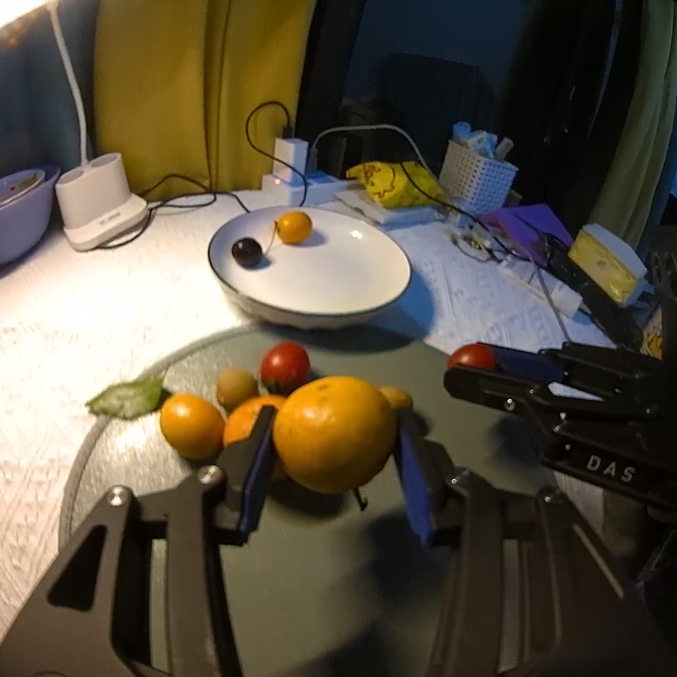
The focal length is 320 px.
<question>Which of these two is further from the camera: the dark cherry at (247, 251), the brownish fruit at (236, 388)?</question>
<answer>The dark cherry is deeper.</answer>
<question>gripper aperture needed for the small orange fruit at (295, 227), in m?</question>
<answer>Probably around 0.04 m.</answer>
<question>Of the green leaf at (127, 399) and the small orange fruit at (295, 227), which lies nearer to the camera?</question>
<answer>I'd say the green leaf.</answer>
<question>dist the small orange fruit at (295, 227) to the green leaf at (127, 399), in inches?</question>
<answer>Best guess: 8 in.</answer>
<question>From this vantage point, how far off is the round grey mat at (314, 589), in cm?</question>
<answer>The camera is 12 cm from the round grey mat at (314, 589).</answer>
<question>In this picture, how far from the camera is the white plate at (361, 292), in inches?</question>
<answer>Depth: 11 in.</answer>
